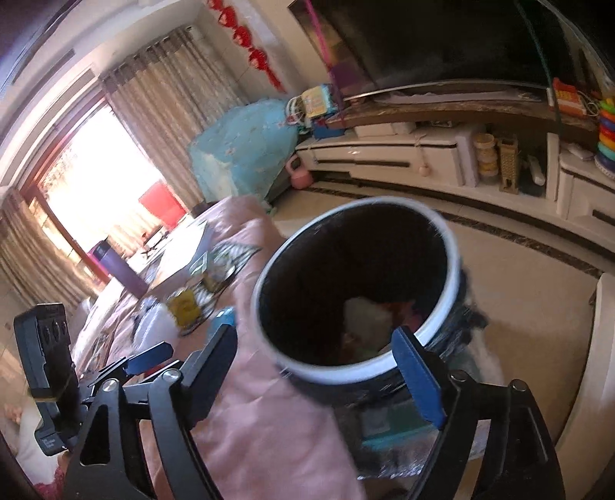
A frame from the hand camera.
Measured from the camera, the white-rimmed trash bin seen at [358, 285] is 33 cm away.
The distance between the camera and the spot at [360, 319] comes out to 32 cm.
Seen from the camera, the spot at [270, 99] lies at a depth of 158 cm.
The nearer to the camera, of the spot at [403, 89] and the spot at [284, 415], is the spot at [284, 415].
